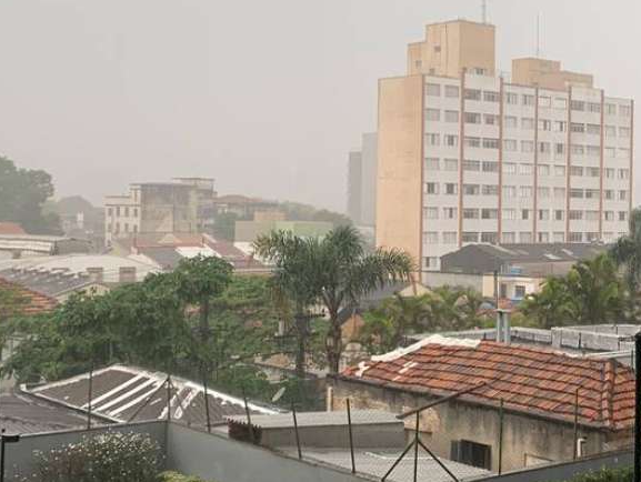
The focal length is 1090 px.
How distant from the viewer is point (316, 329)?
122 feet

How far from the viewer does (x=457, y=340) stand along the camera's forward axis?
2134 cm

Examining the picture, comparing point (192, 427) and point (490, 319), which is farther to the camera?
point (490, 319)

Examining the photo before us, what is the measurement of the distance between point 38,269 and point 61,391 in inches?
1152

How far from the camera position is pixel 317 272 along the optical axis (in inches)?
1229

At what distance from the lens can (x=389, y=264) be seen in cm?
3116

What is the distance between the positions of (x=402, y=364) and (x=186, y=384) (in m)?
5.24

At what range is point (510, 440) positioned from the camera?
17.1m

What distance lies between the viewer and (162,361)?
97.2 feet

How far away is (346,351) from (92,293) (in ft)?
32.5

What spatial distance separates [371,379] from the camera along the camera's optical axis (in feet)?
65.2

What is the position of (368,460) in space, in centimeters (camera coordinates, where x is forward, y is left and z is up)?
(1654, -73, -334)

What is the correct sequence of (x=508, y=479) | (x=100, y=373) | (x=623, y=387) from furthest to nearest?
(x=100, y=373)
(x=623, y=387)
(x=508, y=479)

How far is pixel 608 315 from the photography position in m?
31.7

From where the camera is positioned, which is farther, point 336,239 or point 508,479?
point 336,239

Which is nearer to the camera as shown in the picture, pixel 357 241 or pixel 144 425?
pixel 144 425

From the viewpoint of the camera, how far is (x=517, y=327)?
30.0 m

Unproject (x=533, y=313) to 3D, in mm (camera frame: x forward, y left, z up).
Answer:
(32108, -6242, -2134)

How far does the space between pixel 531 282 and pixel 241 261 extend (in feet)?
77.5

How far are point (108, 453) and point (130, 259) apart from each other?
4195 centimetres

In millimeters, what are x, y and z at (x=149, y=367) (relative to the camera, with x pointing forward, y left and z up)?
(29322, 4633, -3415)

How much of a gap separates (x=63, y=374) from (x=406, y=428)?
12.2 metres

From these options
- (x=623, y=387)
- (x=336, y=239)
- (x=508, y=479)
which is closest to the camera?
(x=508, y=479)
